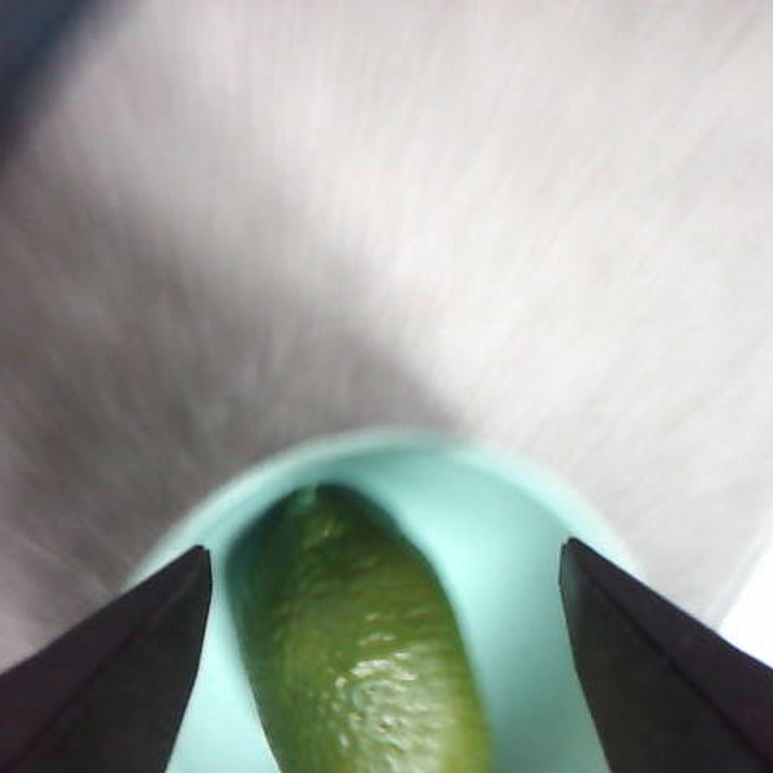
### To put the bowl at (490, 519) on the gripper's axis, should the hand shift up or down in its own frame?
down

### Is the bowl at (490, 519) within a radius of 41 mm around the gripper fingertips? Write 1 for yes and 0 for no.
0

